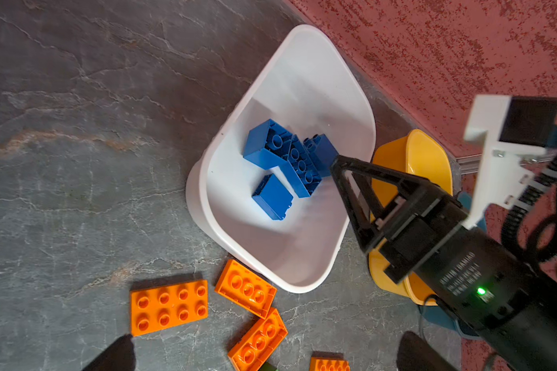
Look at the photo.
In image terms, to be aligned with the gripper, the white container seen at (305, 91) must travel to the left.
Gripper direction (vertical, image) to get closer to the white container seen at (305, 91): up.
